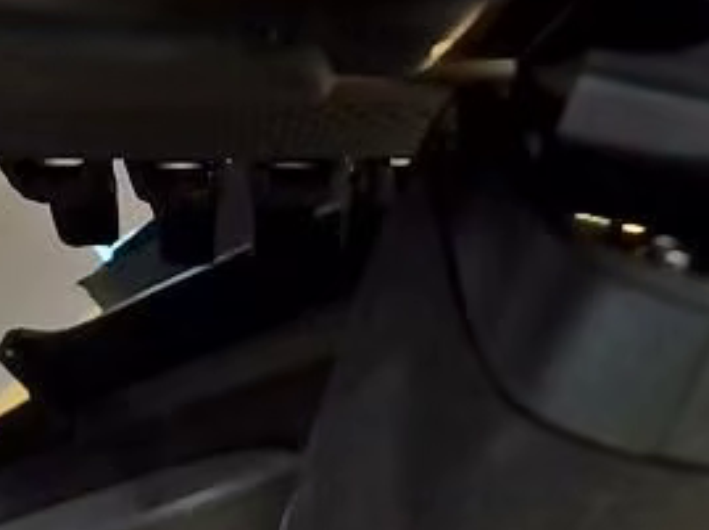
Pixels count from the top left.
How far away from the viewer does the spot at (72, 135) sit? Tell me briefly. 7.4 centimetres, roughly.
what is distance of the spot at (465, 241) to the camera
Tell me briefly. I'd say 6.3 centimetres.
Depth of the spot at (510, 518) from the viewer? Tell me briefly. Depth: 6.2 centimetres.
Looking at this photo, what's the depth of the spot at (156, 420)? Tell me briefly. The spot at (156, 420) sits about 10.8 centimetres away.
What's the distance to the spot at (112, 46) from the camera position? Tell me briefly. Roughly 5.8 centimetres.
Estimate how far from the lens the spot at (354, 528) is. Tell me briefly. 6.9 centimetres.
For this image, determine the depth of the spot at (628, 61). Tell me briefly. 5.7 centimetres.
